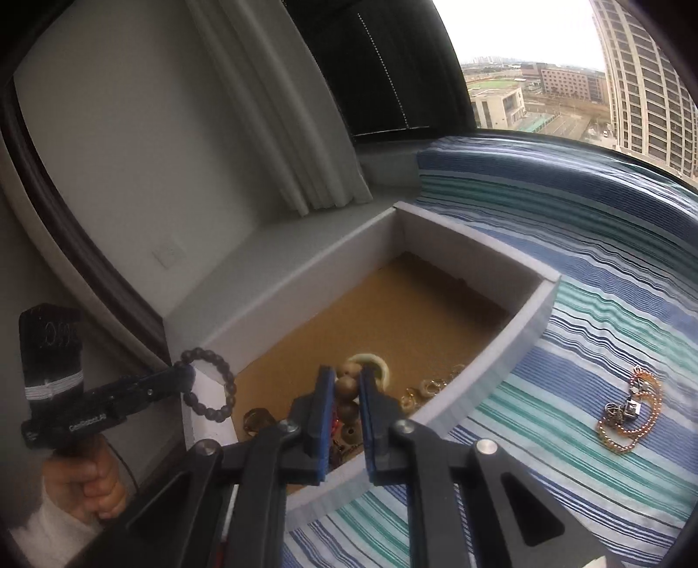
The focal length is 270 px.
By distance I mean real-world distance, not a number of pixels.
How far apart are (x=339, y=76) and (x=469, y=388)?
0.920m

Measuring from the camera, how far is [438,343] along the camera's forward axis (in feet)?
1.154

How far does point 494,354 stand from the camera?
215mm

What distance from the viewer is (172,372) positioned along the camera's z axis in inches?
7.07

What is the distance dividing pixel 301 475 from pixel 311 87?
28.78 inches

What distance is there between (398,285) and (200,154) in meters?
0.769

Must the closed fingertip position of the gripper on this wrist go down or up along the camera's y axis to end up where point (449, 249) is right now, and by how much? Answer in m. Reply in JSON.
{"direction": "up", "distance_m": 0.116}

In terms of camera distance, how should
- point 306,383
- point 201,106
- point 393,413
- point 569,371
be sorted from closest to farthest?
point 393,413, point 569,371, point 306,383, point 201,106

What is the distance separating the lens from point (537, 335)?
0.274m

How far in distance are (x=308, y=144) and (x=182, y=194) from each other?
17.82 inches

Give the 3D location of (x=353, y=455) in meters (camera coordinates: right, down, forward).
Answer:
(0.010, 0.188, 0.290)

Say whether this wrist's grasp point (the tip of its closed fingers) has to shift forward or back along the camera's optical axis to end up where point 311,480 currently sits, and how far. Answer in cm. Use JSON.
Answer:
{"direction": "back", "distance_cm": 6.3}

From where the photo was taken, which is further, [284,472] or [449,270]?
[449,270]

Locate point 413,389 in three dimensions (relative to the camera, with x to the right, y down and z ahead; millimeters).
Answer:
(87, 112, 323)

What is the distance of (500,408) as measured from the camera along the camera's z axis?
0.260m

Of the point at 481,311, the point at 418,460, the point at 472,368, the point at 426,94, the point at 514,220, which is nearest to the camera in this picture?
the point at 418,460

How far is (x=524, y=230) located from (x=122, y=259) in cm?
112.3

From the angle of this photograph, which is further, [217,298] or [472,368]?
[217,298]

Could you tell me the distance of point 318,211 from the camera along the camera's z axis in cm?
80.6

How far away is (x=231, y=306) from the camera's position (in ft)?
2.110

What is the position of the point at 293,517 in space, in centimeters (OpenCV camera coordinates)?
(-5.3, 22.1, 20.5)

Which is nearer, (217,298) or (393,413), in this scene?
(393,413)

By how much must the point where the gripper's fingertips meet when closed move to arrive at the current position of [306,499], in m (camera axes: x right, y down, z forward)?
(-0.036, 0.137, 0.058)

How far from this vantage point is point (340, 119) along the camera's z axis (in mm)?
555

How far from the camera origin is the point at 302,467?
66mm

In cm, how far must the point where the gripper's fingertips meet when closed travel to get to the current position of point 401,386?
22.8

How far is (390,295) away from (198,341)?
49.4cm
